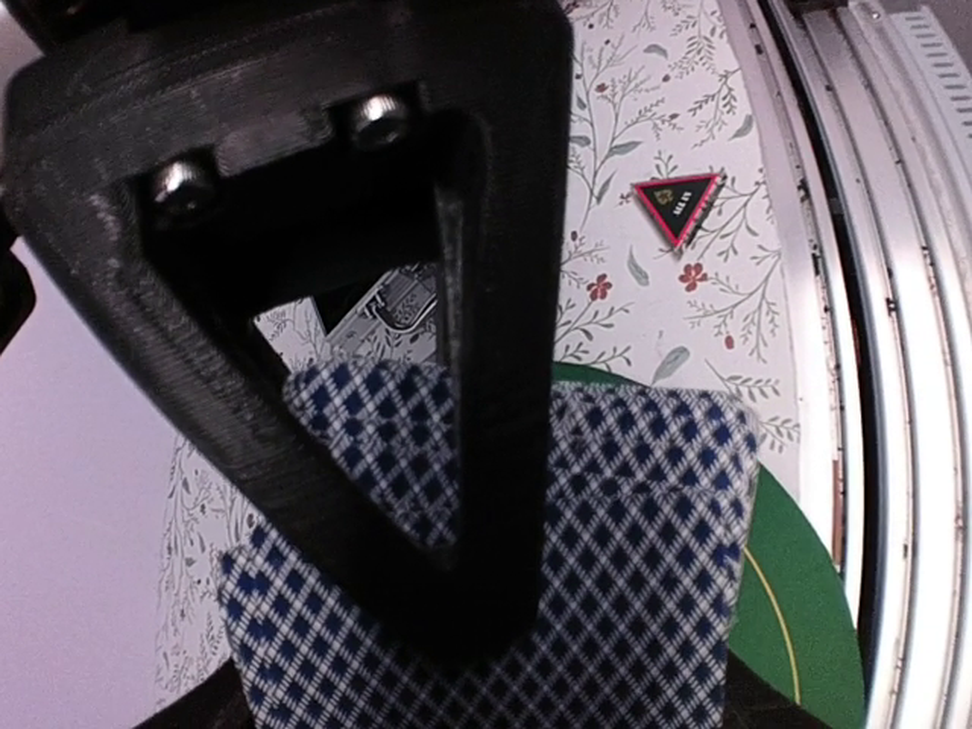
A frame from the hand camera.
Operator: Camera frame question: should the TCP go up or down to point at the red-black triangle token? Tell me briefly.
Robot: Nudge it up.
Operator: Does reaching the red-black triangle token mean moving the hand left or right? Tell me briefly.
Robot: Right, as far as I can tell.
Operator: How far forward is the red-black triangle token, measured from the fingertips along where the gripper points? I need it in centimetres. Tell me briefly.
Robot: Something like 25.7 cm.
